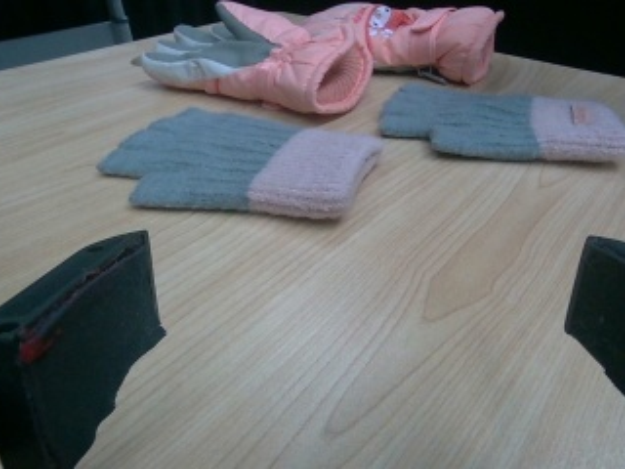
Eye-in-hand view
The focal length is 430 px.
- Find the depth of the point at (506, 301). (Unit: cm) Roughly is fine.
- 17 centimetres
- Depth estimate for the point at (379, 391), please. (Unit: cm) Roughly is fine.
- 14 centimetres
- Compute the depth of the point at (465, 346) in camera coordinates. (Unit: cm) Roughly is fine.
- 15 centimetres
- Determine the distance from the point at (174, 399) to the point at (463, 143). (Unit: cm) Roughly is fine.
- 22 centimetres
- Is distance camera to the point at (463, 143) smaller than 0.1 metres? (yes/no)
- no
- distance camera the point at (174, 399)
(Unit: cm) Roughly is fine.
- 14 centimetres
